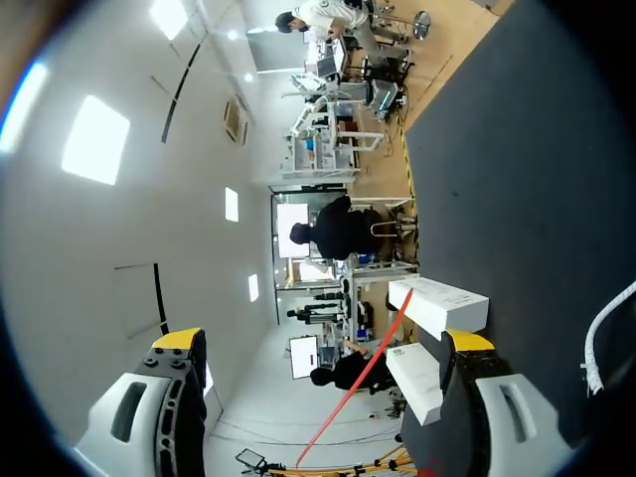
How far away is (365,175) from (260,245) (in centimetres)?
329.1

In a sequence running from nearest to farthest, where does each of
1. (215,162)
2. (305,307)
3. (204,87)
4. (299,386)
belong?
(204,87), (215,162), (299,386), (305,307)

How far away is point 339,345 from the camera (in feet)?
8.33

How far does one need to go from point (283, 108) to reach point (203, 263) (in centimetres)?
424.3

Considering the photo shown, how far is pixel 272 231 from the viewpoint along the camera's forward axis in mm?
6106

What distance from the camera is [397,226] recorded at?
1900 mm

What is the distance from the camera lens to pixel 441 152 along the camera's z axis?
1.355 feet

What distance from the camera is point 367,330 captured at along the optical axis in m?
4.11

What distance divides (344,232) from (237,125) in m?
3.54

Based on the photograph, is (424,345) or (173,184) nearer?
(424,345)

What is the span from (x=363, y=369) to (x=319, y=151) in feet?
14.11

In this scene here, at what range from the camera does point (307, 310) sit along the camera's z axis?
13.865 feet

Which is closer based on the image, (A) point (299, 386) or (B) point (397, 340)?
(B) point (397, 340)

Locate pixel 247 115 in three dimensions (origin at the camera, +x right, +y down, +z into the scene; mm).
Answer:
(-1780, -3005, 4046)

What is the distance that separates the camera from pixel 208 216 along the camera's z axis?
2.76m

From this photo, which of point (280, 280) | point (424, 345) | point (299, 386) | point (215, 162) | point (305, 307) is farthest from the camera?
point (280, 280)

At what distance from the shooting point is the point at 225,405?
2310mm

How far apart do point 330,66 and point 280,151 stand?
3208mm

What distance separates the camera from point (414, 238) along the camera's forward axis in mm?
2132

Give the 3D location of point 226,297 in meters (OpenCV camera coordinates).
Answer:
(-1.671, 0.931, 3.238)

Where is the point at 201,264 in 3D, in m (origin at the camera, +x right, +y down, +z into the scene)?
(-1.682, 0.296, 2.525)

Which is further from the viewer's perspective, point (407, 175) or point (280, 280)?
point (280, 280)

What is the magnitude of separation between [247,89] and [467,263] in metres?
5.25
